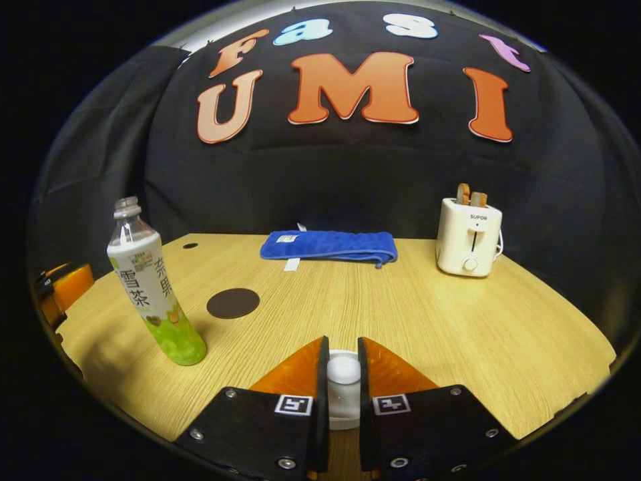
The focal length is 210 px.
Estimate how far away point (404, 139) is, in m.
0.548
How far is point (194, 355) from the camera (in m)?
0.182
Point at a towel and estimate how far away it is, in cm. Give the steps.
Pixel: (310, 244)
Edges: (262, 247), (396, 250)
Apparent size = sqrt((396 - 262)^2 + (250 - 247)^2) = 134 px
Actual size: about 36.7 cm
Distance = focal length * actual size / apparent size = 210 * 36.7 / 134 = 57.5 cm
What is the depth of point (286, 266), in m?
0.505
